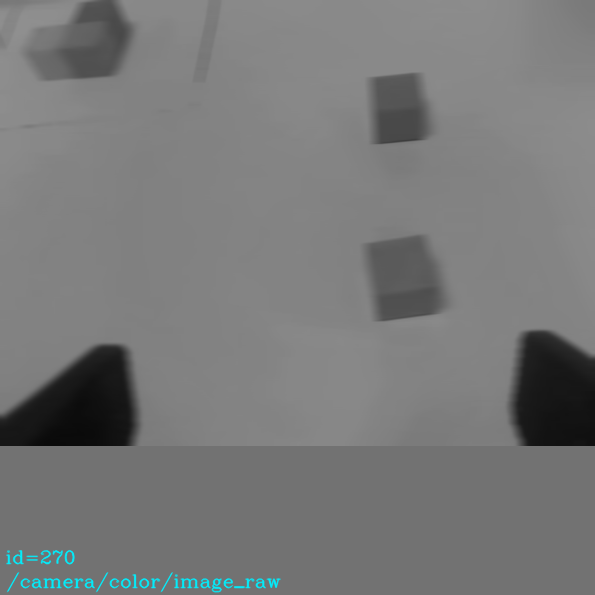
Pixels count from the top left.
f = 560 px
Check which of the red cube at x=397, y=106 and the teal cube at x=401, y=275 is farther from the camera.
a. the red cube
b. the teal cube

a.

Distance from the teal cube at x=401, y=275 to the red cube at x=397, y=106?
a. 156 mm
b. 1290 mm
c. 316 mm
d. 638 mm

a.

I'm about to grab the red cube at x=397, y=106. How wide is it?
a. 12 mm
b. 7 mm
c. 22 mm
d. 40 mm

d.

